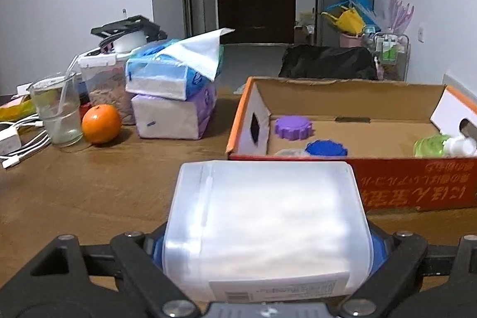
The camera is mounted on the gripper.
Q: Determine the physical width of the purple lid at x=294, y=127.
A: 5.4 centimeters
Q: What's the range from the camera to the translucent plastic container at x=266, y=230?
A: Estimated at 11.2 centimeters.
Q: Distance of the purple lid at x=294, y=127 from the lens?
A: Its depth is about 42.7 centimeters.
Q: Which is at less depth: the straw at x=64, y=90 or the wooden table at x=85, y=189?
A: The wooden table is in front.
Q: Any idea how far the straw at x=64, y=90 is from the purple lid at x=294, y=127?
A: 35.3 centimeters or so.
